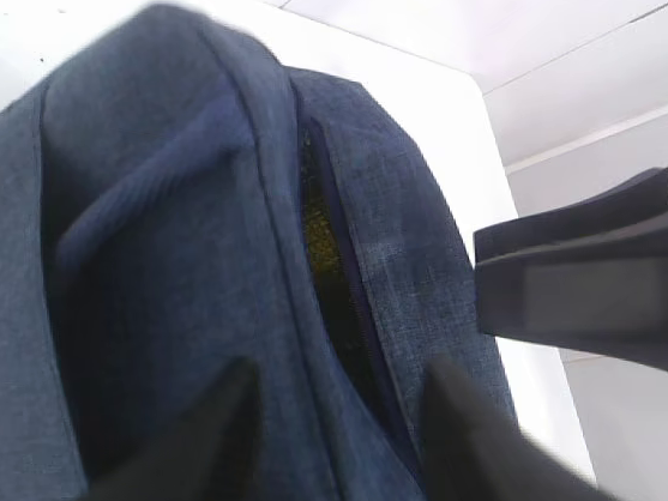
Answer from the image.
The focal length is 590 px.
Range to point (62, 56)? Answer: About 0.328 m.
Checking: how far is point (539, 167) from my camera right now? Answer: About 1.108 m.
Tell me how far into the scene point (462, 478) sits, measured from the camera. Answer: About 0.089 m.
From the camera, how far is point (597, 158)? Answer: About 1.047 m.
